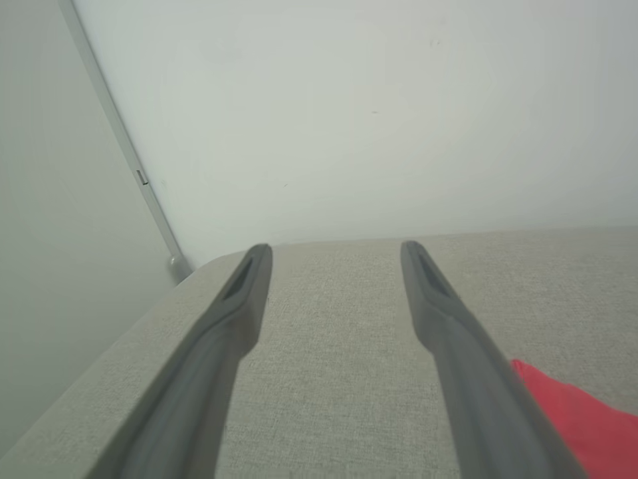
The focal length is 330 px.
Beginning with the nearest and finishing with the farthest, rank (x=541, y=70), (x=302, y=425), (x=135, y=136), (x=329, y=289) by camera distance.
(x=302, y=425), (x=329, y=289), (x=541, y=70), (x=135, y=136)

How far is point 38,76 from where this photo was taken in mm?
590

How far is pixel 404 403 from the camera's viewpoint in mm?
229

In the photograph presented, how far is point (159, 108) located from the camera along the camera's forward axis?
0.707 meters

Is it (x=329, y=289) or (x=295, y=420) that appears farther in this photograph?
(x=329, y=289)

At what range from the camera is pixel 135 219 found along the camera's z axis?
2.595ft

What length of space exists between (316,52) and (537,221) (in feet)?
1.646

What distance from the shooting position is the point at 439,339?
7.3 centimetres

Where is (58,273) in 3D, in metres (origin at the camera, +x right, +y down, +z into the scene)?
(-0.483, 0.062, 0.640)

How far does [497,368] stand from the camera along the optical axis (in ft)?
0.193

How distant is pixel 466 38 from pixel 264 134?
399 mm

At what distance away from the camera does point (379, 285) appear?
1.187ft

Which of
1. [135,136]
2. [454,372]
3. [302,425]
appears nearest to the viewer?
[454,372]

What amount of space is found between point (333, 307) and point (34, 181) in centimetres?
59.9

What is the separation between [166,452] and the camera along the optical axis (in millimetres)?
57

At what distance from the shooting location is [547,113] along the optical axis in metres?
0.477

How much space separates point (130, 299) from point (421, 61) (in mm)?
777

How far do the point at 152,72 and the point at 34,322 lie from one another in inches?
20.23

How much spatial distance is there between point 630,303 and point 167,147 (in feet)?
2.722

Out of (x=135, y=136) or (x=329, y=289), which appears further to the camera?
(x=135, y=136)

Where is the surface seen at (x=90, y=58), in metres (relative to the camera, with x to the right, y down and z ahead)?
(-0.464, -0.367, 0.673)

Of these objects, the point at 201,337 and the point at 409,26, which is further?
the point at 409,26

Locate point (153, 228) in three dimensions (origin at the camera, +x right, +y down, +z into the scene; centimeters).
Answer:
(-40.3, -2.8, 83.5)
